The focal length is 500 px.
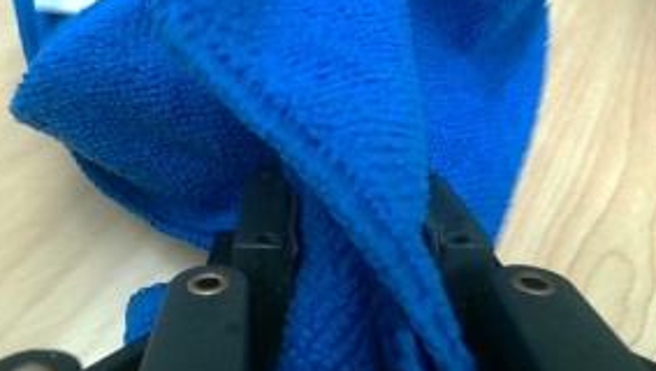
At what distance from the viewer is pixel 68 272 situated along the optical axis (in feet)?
0.40

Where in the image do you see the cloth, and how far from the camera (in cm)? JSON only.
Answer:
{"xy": [309, 61], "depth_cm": 8.5}

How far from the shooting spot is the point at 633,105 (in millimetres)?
175

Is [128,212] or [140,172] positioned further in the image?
[128,212]

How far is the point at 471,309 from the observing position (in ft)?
0.26

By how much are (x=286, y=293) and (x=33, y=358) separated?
1.42 inches

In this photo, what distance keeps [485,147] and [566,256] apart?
0.138 feet

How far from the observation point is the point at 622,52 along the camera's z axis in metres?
0.19

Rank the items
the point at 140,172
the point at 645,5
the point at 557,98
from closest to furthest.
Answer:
the point at 140,172 < the point at 557,98 < the point at 645,5

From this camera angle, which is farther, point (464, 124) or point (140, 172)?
point (464, 124)

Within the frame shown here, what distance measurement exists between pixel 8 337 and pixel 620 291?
15.8cm

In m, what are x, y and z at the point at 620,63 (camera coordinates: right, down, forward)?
(0.102, -0.043, 0.184)

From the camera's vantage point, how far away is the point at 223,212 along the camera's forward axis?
0.11 metres

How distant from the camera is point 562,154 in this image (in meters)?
0.16

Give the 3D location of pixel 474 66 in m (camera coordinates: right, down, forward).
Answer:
(0.039, -0.032, 0.138)

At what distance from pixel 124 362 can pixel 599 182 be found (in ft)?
0.48

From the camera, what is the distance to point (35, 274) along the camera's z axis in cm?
12.2

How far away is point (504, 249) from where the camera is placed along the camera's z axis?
0.14 meters
